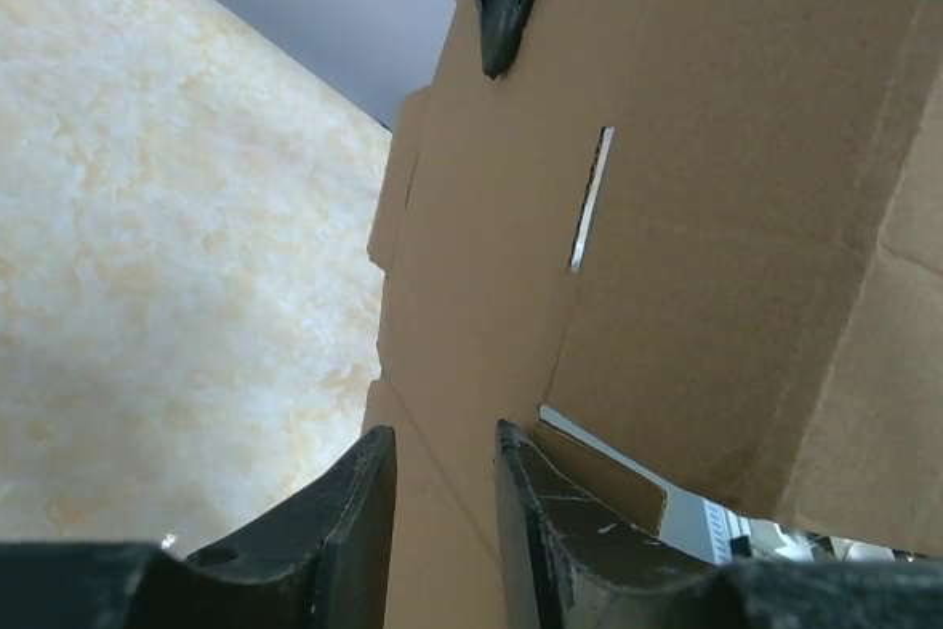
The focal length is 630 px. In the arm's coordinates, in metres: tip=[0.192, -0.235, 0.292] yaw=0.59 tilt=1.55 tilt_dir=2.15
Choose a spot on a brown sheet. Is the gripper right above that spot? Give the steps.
Brown sheet: at (687, 213)
Where the gripper would land: (442, 438)
Gap right in the picture ≈ -0.004 m
Gap up in the picture ≈ 0.005 m
Picture right, in the arm's axes = (cos(yaw), sin(yaw)) = (cos(0.59), sin(0.59)) = (0.831, 0.556)
Picture up, in the arm's axes = (-sin(yaw), cos(yaw)) = (-0.556, 0.831)
Move = gap right * picture right + gap up * picture up = -0.004 * (0.831, 0.556) + 0.005 * (-0.556, 0.831) = (-0.006, 0.002) m
New position = tip + move = (0.192, -0.235) + (-0.006, 0.002) = (0.186, -0.233) m
Distance to move = sqrt((-0.006)^2 + 0.002^2) = 0.006 m
Lined up (within 0.02 m)? 0.006 < 0.02, so yes
